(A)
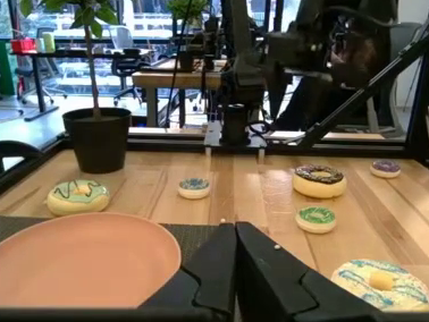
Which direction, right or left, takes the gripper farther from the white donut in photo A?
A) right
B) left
B
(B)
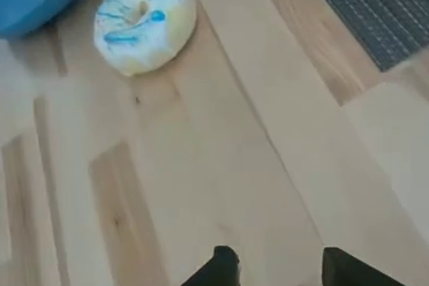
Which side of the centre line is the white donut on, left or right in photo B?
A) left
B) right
A
